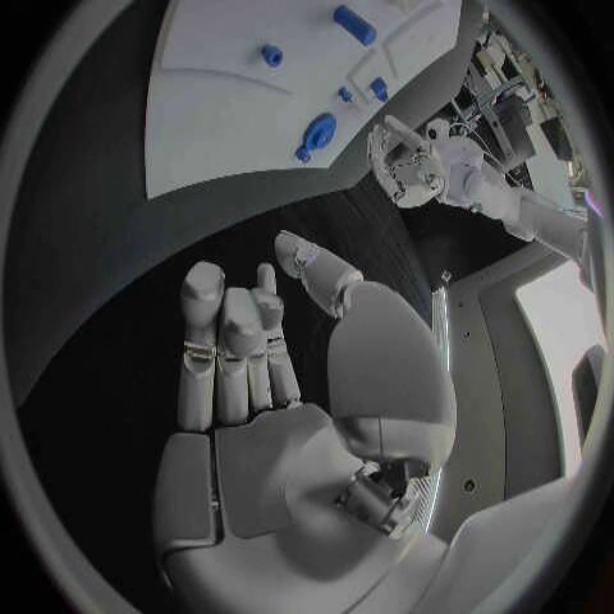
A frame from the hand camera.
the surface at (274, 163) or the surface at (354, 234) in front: The surface at (274, 163).
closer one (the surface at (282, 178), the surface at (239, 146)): The surface at (239, 146).
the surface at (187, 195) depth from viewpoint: 17 cm.
